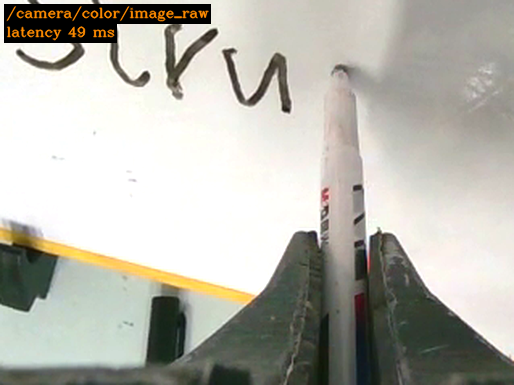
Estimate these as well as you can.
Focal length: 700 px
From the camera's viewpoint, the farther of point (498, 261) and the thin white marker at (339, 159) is point (498, 261).
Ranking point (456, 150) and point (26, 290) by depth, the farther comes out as point (26, 290).
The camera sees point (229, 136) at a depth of 20.9 cm.
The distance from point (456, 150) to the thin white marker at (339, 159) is 5.0 cm.
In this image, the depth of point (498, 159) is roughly 18.2 cm.
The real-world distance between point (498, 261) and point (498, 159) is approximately 4.1 cm.
